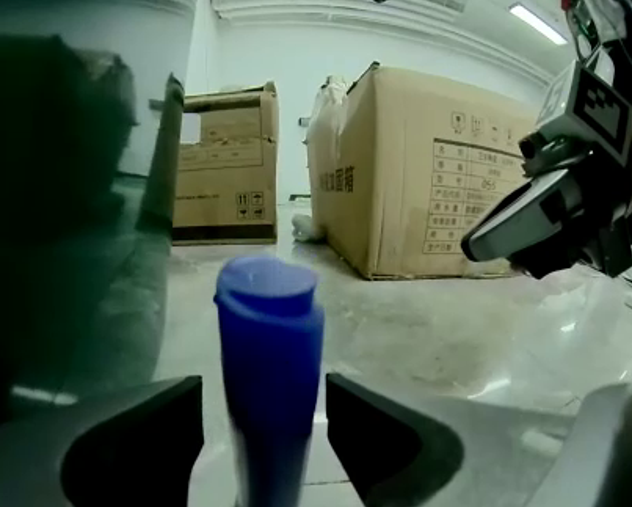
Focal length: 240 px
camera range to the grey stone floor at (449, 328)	34.6 cm.
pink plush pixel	Pink plush not found.
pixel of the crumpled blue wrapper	Crumpled blue wrapper not visible.
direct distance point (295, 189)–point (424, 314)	256.8 cm.
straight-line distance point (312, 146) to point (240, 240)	44.7 cm.
